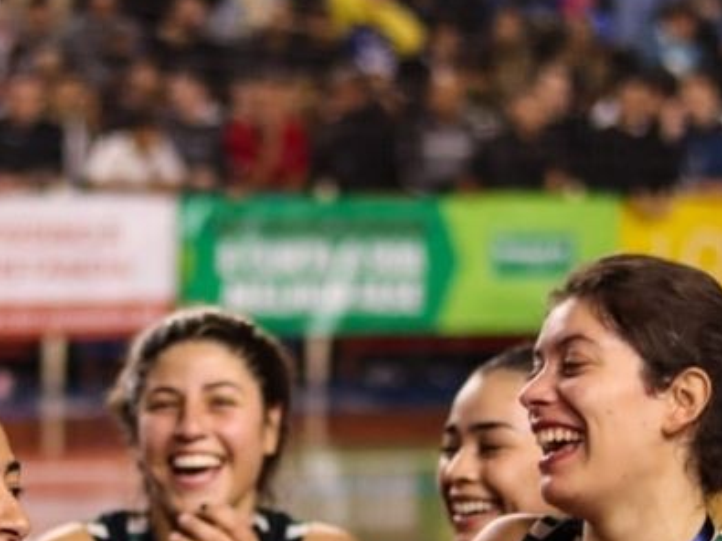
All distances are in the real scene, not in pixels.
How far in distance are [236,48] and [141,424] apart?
469 inches

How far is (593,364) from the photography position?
134 inches

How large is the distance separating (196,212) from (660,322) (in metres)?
11.6

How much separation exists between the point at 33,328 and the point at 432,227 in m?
2.82

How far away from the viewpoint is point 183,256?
14.8 m

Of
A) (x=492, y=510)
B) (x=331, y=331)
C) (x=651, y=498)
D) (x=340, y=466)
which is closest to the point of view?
(x=651, y=498)

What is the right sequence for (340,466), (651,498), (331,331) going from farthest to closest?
(331,331)
(340,466)
(651,498)

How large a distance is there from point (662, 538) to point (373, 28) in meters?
13.9

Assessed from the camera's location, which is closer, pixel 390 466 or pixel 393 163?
pixel 390 466

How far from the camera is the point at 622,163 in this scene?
54.3 feet

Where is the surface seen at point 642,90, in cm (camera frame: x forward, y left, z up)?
(1660, -196, 126)

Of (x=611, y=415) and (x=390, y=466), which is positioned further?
(x=390, y=466)

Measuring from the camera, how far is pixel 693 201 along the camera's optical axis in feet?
53.4

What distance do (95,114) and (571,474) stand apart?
39.9 ft

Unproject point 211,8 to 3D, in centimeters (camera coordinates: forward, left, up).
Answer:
(1656, 105, 184)

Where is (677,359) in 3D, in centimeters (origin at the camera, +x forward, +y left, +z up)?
(342, -46, -13)

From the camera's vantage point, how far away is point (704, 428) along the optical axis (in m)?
3.46

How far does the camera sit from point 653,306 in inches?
136

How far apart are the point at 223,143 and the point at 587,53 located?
3263 mm

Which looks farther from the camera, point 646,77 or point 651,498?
point 646,77

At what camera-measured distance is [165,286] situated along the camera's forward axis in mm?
14788

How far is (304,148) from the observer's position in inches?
618

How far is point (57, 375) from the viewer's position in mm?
14610
